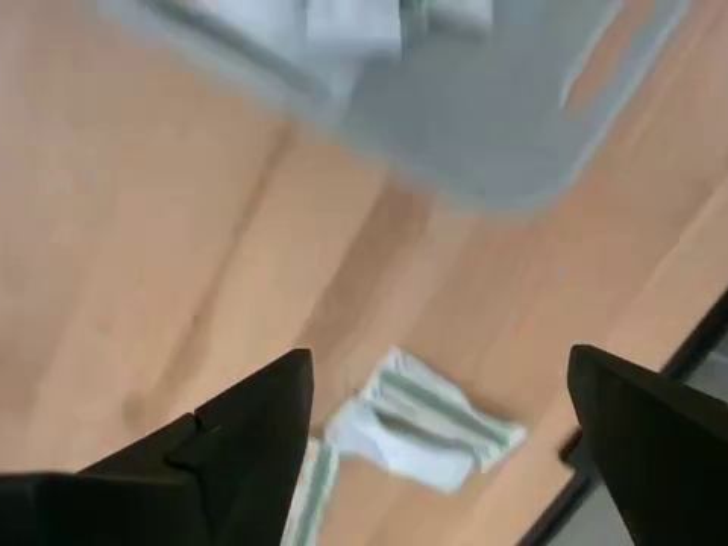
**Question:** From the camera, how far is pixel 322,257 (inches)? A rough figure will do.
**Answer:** 8 inches

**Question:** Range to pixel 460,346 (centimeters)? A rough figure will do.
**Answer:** 24 centimeters

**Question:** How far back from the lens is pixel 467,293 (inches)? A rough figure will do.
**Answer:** 9 inches

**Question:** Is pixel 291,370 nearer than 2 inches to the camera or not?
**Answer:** nope

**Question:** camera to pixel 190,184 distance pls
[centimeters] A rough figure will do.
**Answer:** 20 centimeters

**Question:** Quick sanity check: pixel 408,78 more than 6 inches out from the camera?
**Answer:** yep

